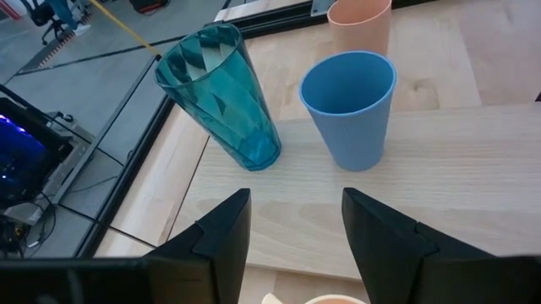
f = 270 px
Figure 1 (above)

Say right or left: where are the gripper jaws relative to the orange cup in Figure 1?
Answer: left
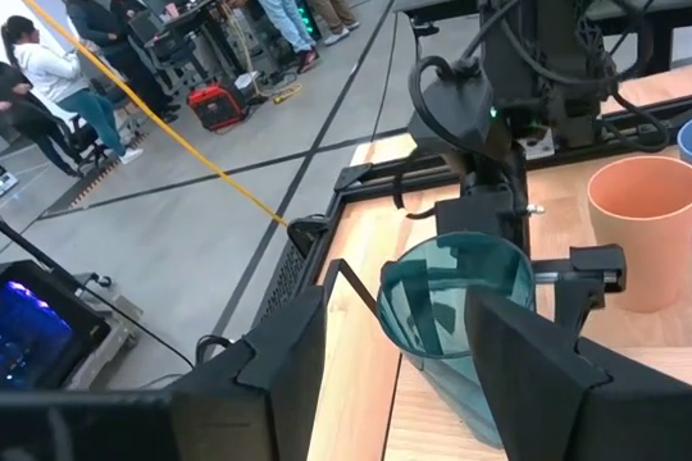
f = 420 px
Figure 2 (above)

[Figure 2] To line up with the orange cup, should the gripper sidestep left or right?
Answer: right
